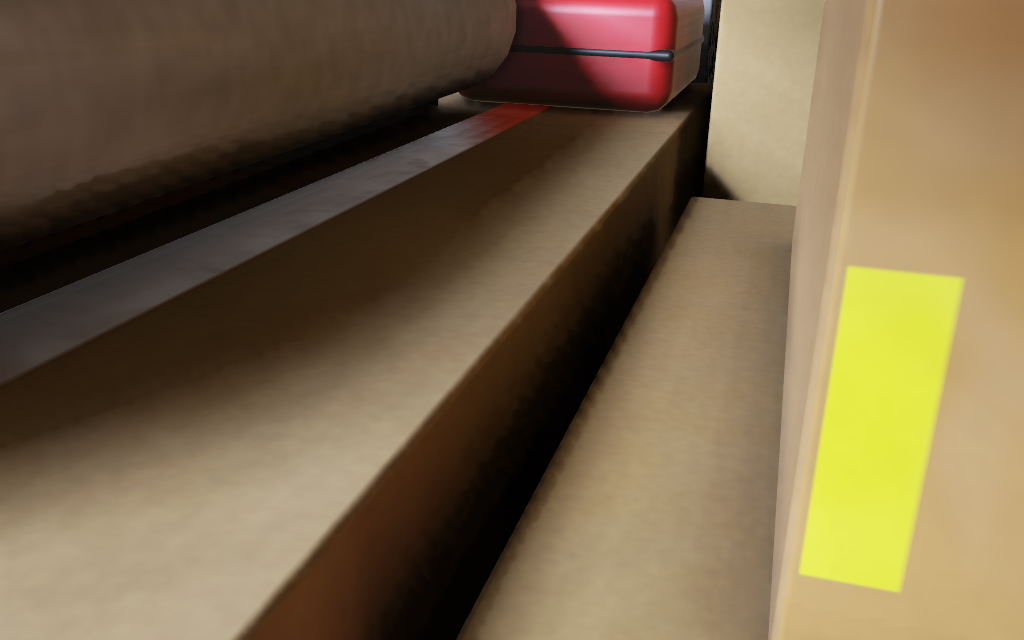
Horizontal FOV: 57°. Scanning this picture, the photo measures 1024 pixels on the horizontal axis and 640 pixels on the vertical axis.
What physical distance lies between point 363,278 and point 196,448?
0.466 ft

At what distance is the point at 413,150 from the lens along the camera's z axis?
62.5 cm

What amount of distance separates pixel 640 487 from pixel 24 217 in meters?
0.21

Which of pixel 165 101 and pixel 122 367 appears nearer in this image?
pixel 122 367

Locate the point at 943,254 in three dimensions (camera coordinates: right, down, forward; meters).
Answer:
(0.077, -0.012, 0.169)

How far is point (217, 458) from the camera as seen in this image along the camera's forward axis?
23.3 centimetres

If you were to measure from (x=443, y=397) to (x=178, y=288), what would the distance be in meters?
0.14

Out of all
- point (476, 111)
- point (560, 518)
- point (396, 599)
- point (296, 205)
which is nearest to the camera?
point (396, 599)

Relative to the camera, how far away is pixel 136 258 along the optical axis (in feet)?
1.26

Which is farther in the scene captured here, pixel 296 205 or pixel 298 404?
pixel 296 205

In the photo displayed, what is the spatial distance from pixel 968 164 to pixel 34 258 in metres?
0.35

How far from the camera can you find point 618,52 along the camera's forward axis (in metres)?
0.80

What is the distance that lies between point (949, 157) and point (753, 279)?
0.32 m

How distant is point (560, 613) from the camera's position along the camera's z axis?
22.7cm

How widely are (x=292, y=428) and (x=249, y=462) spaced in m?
0.02

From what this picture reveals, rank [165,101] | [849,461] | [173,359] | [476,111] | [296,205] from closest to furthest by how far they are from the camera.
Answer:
1. [849,461]
2. [173,359]
3. [165,101]
4. [296,205]
5. [476,111]

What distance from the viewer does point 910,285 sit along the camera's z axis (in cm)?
17.3

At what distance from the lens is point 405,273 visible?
1.236ft

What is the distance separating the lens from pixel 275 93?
16.72 inches

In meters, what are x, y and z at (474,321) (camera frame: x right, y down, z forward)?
(-0.013, 0.001, 0.328)

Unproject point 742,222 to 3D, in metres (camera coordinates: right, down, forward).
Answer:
(0.144, -0.061, 0.591)

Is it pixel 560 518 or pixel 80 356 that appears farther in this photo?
pixel 80 356

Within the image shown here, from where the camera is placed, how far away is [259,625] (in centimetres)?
17.7
